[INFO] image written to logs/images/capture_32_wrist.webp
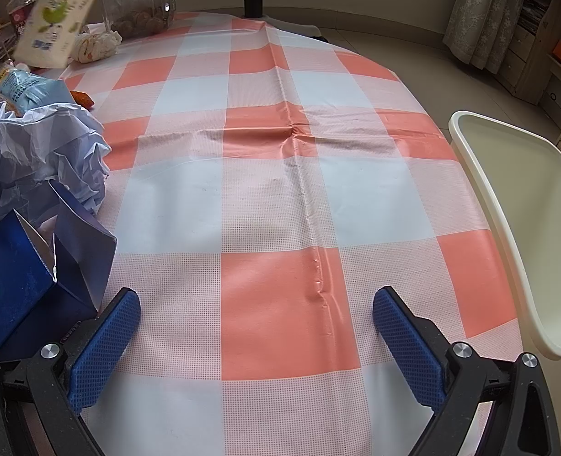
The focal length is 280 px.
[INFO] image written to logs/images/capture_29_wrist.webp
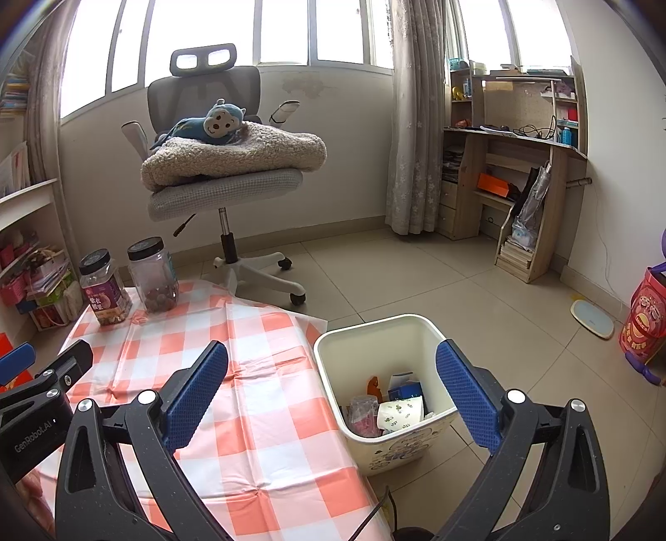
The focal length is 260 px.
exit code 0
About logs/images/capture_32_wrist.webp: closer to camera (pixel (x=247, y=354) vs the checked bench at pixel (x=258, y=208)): Pixel (x=247, y=354).
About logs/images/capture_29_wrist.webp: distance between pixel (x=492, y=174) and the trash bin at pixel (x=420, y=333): 149.8 cm.
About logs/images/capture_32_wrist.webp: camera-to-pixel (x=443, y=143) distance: 17.9 cm.
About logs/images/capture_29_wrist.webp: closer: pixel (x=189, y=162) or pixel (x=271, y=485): Pixel (x=271, y=485).
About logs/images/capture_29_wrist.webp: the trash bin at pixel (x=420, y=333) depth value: 47.4 cm.
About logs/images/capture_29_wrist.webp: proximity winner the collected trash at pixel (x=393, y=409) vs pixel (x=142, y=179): The collected trash at pixel (x=393, y=409).
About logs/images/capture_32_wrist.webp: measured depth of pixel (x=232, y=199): 13.8 cm.
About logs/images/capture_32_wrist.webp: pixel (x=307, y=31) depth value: 77.4 cm.
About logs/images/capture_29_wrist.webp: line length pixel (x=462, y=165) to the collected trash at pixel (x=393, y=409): 142.5 cm.
